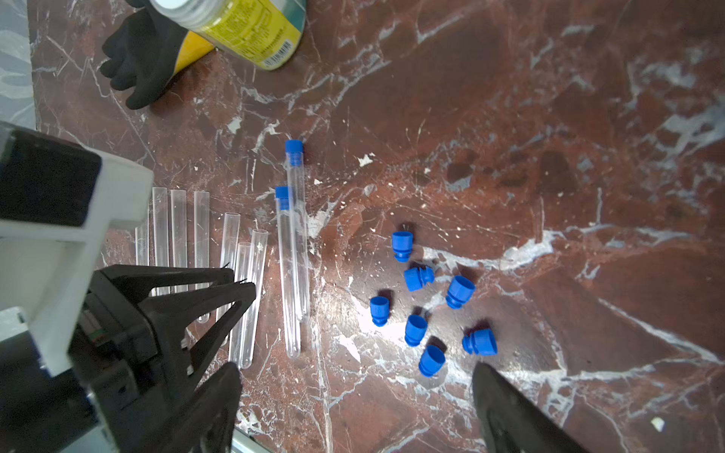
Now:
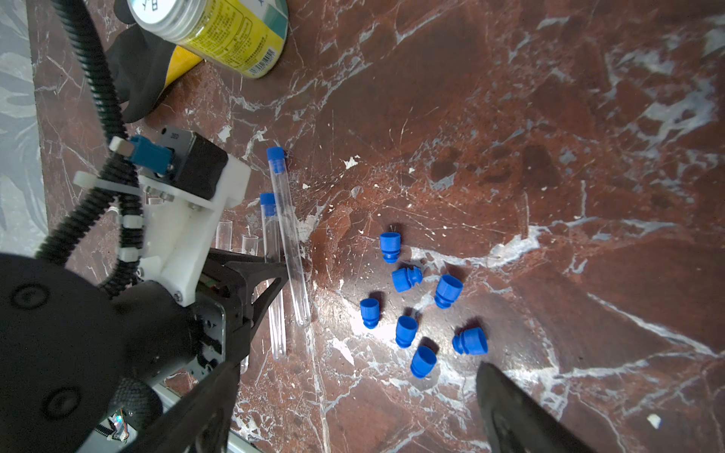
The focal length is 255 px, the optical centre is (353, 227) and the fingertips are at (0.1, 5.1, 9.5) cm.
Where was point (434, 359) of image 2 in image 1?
[443, 358]
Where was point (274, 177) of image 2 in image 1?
[289, 171]
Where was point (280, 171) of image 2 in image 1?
[296, 165]
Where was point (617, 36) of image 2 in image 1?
[641, 47]
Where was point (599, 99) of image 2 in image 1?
[619, 109]
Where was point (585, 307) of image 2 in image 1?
[596, 312]
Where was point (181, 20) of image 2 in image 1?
[201, 8]
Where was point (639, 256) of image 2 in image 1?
[651, 264]
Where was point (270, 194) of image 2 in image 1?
[284, 188]
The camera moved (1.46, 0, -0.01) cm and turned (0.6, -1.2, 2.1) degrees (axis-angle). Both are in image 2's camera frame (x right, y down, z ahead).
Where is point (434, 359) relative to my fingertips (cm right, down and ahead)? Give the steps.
In image 1: (443, 358)
Lens distortion: small
Without the rotation = (443, 358) rotated by (-0.6, 1.2, -2.1) degrees = (454, 359)
Parallax in x = 454 − 434 = 20 px
Pixels from centre = 454 − 353 = 101 px
Depth = (focal length × move right − pixels from centre × move ahead) ÷ parallax = (255 × 1.46 − 101 × (-0.01)) ÷ 20 = (372.3 − (-1.01)) ÷ 20 = 373.31 ÷ 20 = 18.7 cm
Right of the camera ≈ 5.9 cm
Down from the camera ≈ 9.0 cm
Offset = (right, down, depth) − fingertips = (5.9, 9.0, 18.7) − (0.1, 5.1, 9.5) = (5.8, 3.9, 9.2) cm
Between the fingers? no
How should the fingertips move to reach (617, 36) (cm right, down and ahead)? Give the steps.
In image 1: (641, 47)
Lens distortion: small
Without the rotation = (641, 47) rotated by (-0.6, 1.2, -2.1) degrees = (644, 36)
Parallax in x = 644 − 617 = 27 px
Pixels from centre = 644 − 353 = 291 px
Depth = (focal length × move right − pixels from centre × move ahead) ÷ parallax = (255 × 1.46 − 291 × (-0.01)) ÷ 27 = (372.3 − (-2.91)) ÷ 27 = 375.21 ÷ 27 = 13.9 cm
Right of the camera ≈ 14.4 cm
Down from the camera ≈ -9.8 cm
Offset = (right, down, depth) − fingertips = (14.4, -9.8, 13.9) − (0.1, 5.1, 9.5) = (14.3, -14.9, 4.4) cm
Between the fingers? no
